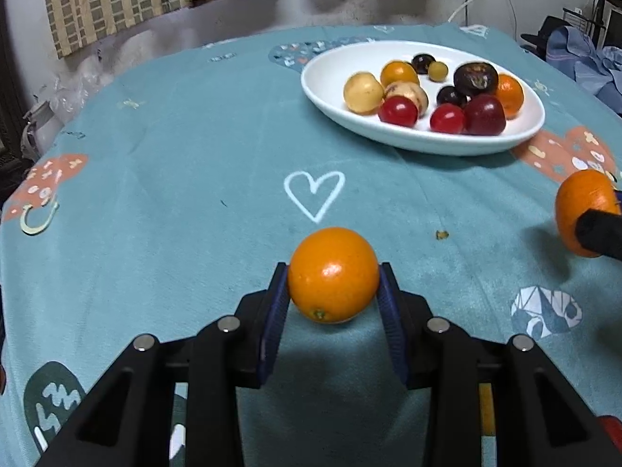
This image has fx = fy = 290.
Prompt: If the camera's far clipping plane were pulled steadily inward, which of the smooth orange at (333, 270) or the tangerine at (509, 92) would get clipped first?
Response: the tangerine

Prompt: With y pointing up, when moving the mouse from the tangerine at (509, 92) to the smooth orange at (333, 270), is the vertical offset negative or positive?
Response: negative

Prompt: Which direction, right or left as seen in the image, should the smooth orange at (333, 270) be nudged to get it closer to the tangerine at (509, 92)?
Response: right

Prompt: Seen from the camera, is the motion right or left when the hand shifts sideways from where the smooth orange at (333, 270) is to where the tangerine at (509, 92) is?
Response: right

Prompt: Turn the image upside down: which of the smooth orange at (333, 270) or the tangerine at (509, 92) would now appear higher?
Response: the smooth orange

